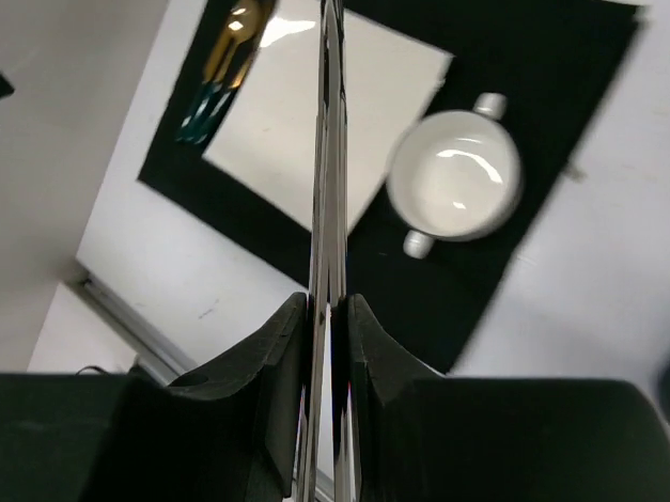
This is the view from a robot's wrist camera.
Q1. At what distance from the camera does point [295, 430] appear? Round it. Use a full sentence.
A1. The picture puts point [295, 430] at a depth of 0.10 m.

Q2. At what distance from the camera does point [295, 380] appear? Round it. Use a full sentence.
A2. The picture puts point [295, 380] at a depth of 0.10 m.

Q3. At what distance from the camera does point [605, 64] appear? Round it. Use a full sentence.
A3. The picture puts point [605, 64] at a depth of 0.33 m.

